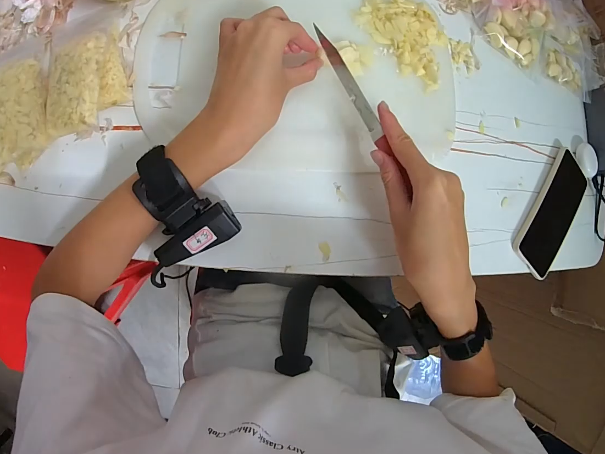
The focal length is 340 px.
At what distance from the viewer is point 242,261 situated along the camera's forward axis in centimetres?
30.1

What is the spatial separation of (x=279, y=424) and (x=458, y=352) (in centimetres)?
16.0

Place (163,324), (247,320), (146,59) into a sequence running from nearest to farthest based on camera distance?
(146,59), (247,320), (163,324)

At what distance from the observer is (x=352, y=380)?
1.166 feet

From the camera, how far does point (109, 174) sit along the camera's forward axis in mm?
270

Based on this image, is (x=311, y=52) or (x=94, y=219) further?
(x=311, y=52)

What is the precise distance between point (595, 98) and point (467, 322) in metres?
0.409

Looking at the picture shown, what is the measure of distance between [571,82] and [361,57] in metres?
0.333

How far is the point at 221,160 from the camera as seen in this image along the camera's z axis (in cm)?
23.7

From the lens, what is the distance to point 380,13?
284 mm

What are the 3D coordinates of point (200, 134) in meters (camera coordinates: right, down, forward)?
(-0.074, -0.066, 0.229)

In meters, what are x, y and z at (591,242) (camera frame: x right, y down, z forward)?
(0.440, 0.035, 0.372)

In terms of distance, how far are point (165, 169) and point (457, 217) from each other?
0.209m

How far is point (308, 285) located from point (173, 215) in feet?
0.700

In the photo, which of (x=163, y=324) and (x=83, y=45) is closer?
(x=83, y=45)

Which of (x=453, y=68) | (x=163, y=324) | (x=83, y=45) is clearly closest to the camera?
(x=83, y=45)

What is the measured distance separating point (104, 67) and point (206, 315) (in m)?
0.320

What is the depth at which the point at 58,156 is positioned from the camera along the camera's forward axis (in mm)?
258

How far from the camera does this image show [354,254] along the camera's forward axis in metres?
0.307

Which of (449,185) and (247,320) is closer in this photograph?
(449,185)

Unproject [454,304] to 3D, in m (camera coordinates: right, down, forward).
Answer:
(0.116, 0.061, 0.235)

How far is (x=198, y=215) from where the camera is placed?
0.251 m

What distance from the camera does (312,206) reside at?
0.302 metres
